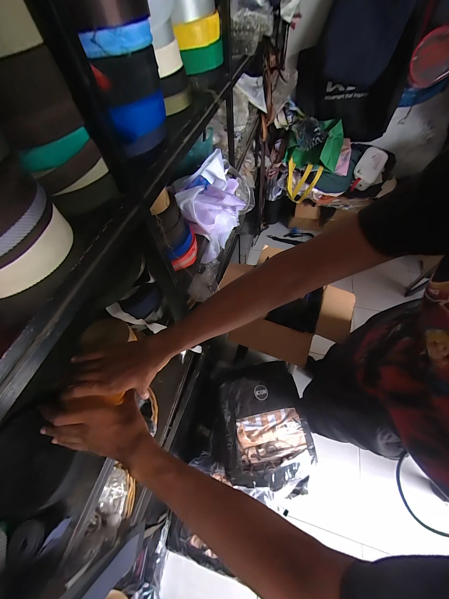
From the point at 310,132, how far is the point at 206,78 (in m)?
1.257

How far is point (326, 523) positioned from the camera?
37.81 inches

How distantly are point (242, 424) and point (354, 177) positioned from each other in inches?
67.41

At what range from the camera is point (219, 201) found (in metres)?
0.586

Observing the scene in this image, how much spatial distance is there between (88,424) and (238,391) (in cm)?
55.6

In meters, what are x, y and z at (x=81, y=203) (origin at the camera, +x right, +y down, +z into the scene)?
(-0.193, -0.130, 0.292)

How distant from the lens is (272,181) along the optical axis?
5.332 ft

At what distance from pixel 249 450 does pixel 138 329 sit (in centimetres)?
54.5

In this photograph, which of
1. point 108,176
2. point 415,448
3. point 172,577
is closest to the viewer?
point 415,448

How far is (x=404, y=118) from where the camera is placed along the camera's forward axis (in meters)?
1.389

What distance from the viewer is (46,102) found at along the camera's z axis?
215 millimetres

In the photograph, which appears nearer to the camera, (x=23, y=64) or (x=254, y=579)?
(x=23, y=64)

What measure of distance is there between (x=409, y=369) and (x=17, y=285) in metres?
0.494

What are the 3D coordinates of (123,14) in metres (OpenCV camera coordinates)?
(-0.124, -0.349, 0.265)

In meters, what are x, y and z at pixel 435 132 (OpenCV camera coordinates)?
(1.417, -1.123, 1.455)

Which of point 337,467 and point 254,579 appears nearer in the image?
point 254,579

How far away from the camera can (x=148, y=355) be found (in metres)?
0.340

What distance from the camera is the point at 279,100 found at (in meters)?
1.227

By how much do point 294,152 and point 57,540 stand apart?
1.889 m

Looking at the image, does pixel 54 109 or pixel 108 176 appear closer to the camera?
pixel 54 109

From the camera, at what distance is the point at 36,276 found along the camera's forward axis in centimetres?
23.4

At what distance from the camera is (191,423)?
0.849m

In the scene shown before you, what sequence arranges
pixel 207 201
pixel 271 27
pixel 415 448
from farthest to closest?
pixel 271 27 > pixel 207 201 > pixel 415 448
